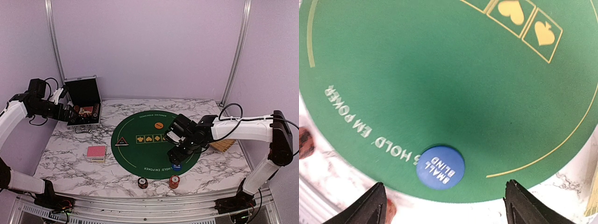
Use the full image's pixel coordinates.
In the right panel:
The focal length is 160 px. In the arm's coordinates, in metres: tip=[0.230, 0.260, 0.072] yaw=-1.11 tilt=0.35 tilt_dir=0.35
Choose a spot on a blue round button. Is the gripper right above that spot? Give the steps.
Blue round button: at (439, 168)
Spot straight below the gripper: (443, 157)
Offset right in the picture ≈ -0.004 m
Offset up in the picture ≈ -0.011 m
Picture right, in the arm's axes = (cos(yaw), sin(yaw)) = (cos(-1.11), sin(-1.11)) = (0.445, -0.896)
Picture up, in the arm's axes = (-sin(yaw), cos(yaw)) = (0.896, 0.445)
Move = offset right × picture right + offset up × picture up = -0.004 × (0.445, -0.896) + (-0.011) × (0.896, 0.445) = (-0.012, -0.001) m
New position = tip + move = (0.230, 0.260) + (-0.012, -0.001) = (0.218, 0.259) m
Length of the move = √((-0.012)² + (-0.001)²) = 0.012 m
Lined up (within 0.02 m)? 0.012 < 0.02, so yes
